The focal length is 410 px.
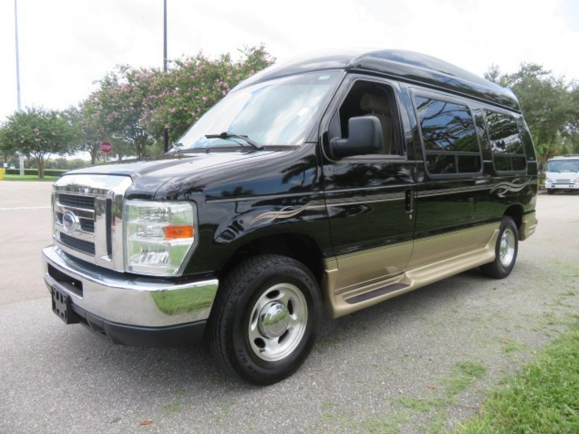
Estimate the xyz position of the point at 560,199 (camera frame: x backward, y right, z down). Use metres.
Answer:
(-19.60, 12.95, -0.82)

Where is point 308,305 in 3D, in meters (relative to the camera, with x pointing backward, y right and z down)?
(-2.85, 0.13, 0.61)

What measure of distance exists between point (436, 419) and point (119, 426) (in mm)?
1750

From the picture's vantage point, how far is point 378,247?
3273 mm

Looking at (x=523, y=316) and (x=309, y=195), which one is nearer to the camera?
(x=309, y=195)

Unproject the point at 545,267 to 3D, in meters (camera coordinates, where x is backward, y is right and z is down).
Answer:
(-5.80, 3.62, 0.71)

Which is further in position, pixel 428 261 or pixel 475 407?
pixel 428 261

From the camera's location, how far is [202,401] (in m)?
2.49

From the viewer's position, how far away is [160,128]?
17.0 meters

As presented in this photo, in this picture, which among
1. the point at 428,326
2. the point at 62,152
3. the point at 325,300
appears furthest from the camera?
the point at 62,152

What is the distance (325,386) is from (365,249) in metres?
1.05

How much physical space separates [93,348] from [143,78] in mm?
22901

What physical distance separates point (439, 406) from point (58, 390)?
234cm

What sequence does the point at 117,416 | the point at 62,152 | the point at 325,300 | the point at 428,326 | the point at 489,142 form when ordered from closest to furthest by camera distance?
1. the point at 117,416
2. the point at 325,300
3. the point at 428,326
4. the point at 489,142
5. the point at 62,152

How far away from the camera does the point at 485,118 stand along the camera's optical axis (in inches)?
181

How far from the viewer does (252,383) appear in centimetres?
260

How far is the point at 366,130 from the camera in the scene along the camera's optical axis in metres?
2.70

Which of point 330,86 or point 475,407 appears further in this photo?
point 330,86

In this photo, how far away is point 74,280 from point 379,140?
217 cm

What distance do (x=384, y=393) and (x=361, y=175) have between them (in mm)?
1495

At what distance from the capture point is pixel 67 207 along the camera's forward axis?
2.83m

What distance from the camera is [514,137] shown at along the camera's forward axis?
17.0ft

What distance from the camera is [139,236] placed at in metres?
2.28
